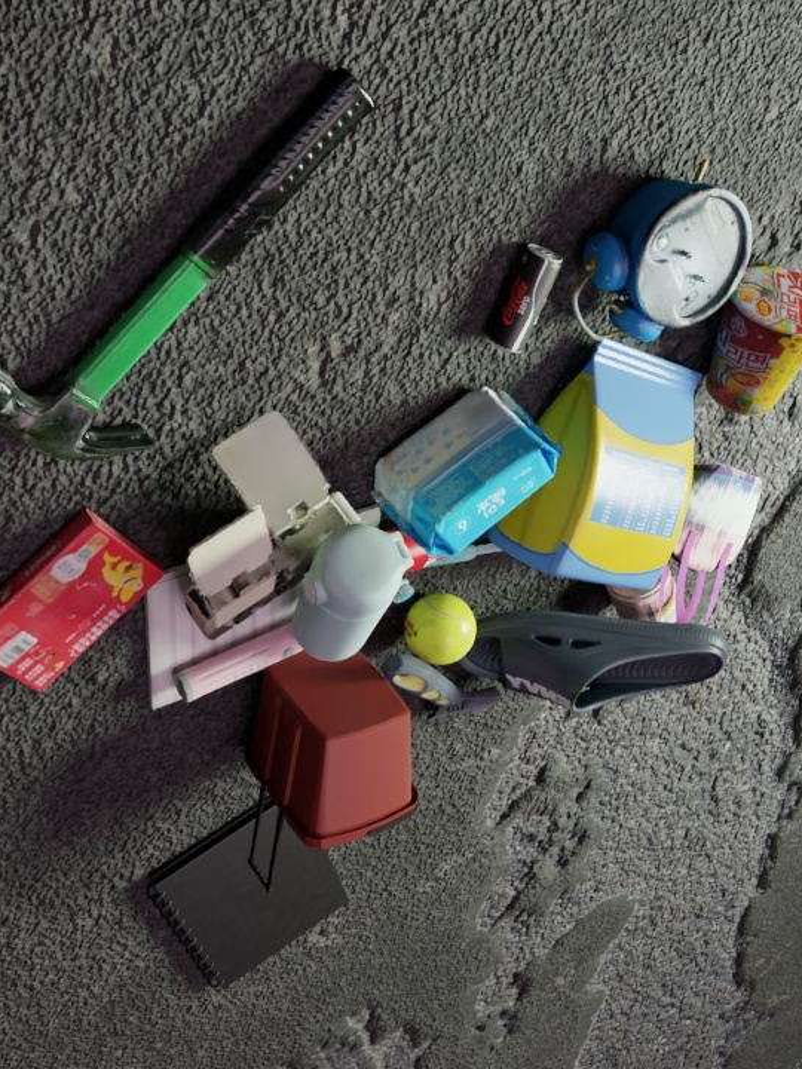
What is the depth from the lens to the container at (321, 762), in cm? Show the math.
Edge pixels: (321, 660), (321, 849)
True span across the line of sight ≈ 16.7 cm
Span in the image = 849 - 660 = 189 px
Focal length ≈ 1360 px
Distance from the camera = focal length · true span / span in the image = 1360 · 16.7 / 189 = 120.2 cm
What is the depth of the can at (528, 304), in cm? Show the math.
Edge pixels: (545, 247), (498, 346)
True span across the line of sight ≈ 8.6 cm
Span in the image = √((545 - 498)² + (346 - 247)²) = 110 px
Distance from the camera = focal length · true span / span in the image = 1360 · 8.6 / 110 = 106.3 cm
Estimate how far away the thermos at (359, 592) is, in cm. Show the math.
Edge pixels: (380, 529), (315, 659)
True span across the line of sight ≈ 11.2 cm
Span in the image = √((380 - 315)² + (659 - 529)²) = 145 px
Distance from the camera = focal length · true span / span in the image = 1360 · 11.2 / 145 = 105.0 cm
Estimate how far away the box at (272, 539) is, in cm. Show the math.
Edge pixels: (188, 609), (341, 493)
True span across the line of sight ≈ 14.4 cm
Span in the image = √((341 - 188)² + (609 - 493)²) = 192 px
Distance from the camera = focal length · true span / span in the image = 1360 · 14.4 / 192 = 102.0 cm
